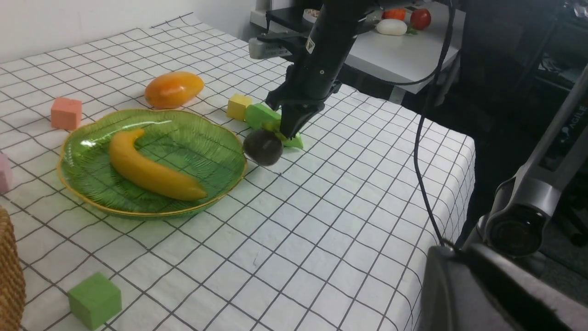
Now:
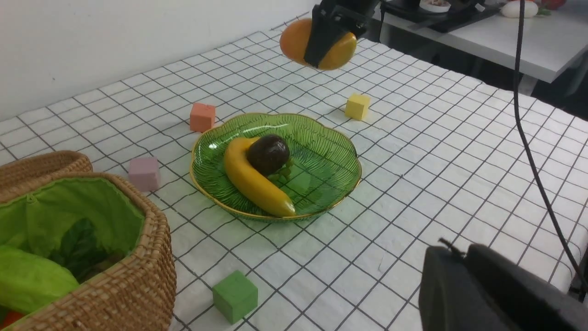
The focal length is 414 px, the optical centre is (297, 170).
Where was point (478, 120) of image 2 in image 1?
[352, 121]
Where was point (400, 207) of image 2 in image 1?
[277, 203]
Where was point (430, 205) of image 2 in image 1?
[306, 200]
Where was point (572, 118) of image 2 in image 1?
[431, 123]
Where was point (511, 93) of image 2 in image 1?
[381, 100]
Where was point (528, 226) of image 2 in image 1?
[391, 217]
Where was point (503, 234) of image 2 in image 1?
[369, 225]
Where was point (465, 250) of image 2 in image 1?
[335, 240]
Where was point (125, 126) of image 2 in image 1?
out of view
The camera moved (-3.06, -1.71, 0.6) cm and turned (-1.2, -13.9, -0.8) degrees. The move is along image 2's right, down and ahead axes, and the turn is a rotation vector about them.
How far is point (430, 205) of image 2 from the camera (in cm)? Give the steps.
Match in image 1: (306, 200)
Lens distortion: small
With the camera's turn undone = (306, 200) rotated by (1.2, 13.9, 0.8) degrees = (409, 193)
Shift in x = 409 - 430 = -21 px
Pixels from centre = 409 - 297 = 112 px
Depth = (focal length * move right - pixels from centre * move ahead) / shift = (414 * (-3.06) - 112 * 0.6) / (-21) = (-1266.84 - 67.2) / (-21) = -1334.04 / (-21) = 63.5 cm
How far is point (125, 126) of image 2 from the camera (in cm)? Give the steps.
Match in image 1: out of view, so can't triangulate
Depth ~ 73.5 cm
